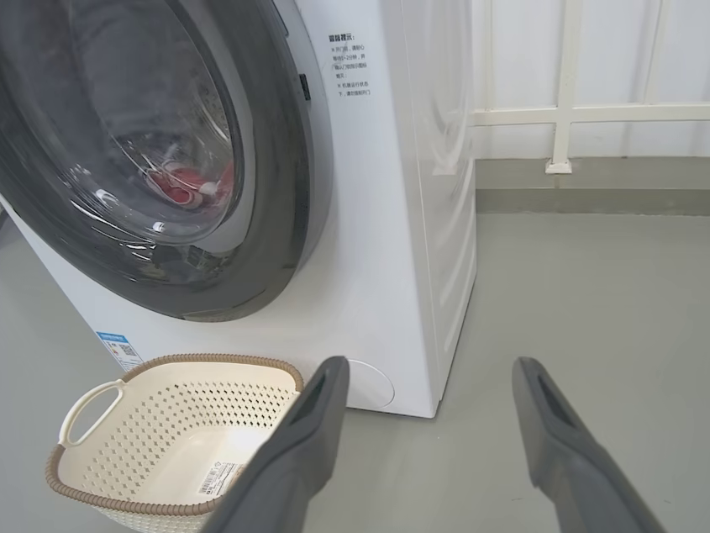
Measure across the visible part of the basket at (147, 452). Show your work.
True size ≈ 23.3 cm
Edge pixels: (103, 512), (220, 355)
Size in pixels = √((220 − 103)² + (512 − 355)²) = 196 px
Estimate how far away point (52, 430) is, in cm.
68.4
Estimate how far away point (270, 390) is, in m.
0.574
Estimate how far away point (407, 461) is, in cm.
55.0
